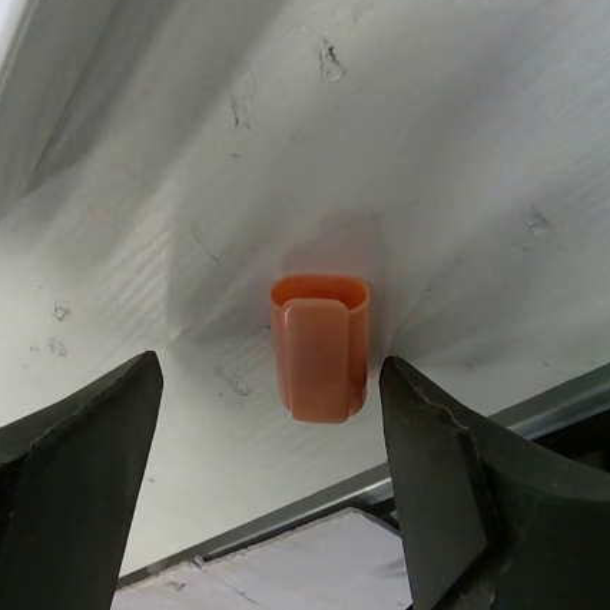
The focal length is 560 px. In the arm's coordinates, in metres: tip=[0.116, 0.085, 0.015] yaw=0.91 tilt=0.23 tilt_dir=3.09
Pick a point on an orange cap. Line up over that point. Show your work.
Orange cap: pixel (320, 311)
Going straight down, the gripper lands at: (270, 371)
Gap right in the image ≈ 0.013 m
Gap up in the image ≈ 0.026 m
Image right, in the arm's axes = (cos(yaw), sin(yaw)) = (cos(0.91), sin(0.91)) = (0.614, 0.790)
Image up, in the arm's axes = (-sin(yaw), cos(yaw)) = (-0.790, 0.614)
Move = gap right × image right + gap up × image up = 0.013 × (0.614, 0.790) + 0.026 × (-0.790, 0.614) = (-0.013, 0.026) m
New position = tip + move = (0.116, 0.085) + (-0.013, 0.026) = (0.103, 0.111) m
Length of the move = √((-0.013)² + 0.026²) = 0.029 m
Lined up already (within 0.02 m)? 0.029 ≥ 0.02, so no
